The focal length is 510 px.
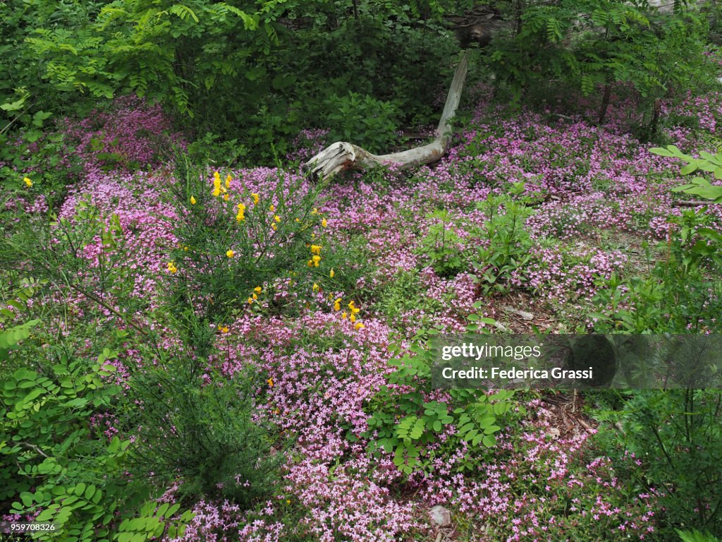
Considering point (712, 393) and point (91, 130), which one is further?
point (91, 130)

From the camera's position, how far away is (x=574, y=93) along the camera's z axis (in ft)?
28.3

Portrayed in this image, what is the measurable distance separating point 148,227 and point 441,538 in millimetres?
4357

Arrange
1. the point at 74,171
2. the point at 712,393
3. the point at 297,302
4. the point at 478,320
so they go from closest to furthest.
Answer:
the point at 712,393 < the point at 478,320 < the point at 297,302 < the point at 74,171

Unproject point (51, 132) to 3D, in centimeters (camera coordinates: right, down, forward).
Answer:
(-460, -206, 765)

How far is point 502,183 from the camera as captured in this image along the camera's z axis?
6.63m

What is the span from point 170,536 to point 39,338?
79.9 inches

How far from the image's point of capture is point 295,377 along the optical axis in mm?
3883

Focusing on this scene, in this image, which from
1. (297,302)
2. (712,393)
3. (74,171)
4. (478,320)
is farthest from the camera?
(74,171)

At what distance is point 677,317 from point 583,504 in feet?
3.96

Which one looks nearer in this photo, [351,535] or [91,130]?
[351,535]

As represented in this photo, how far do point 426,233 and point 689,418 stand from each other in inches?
134

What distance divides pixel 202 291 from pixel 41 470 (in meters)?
1.51

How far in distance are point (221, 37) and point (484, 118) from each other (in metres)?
4.00

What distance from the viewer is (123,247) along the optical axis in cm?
480

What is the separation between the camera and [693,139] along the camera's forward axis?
7.47 meters

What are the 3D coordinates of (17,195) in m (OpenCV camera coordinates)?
(-4.29, -0.95, 6.43)

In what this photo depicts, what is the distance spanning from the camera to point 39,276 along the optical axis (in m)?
3.68

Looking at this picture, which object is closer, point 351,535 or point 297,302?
point 351,535

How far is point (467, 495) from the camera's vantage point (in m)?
3.12

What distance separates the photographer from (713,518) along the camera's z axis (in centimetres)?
250

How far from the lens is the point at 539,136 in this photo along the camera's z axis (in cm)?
752

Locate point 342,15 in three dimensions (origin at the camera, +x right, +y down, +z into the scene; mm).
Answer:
(-317, -4341, 8742)
